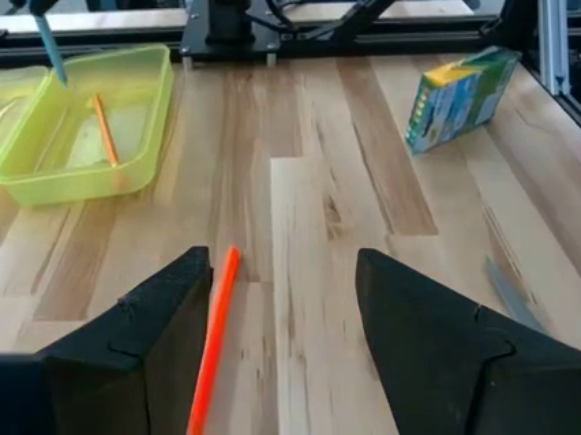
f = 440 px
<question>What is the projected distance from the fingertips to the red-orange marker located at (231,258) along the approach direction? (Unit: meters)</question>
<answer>0.200 m</answer>
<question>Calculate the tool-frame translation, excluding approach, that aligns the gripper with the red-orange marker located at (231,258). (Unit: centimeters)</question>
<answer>left by 2.6 cm, down by 10.4 cm</answer>
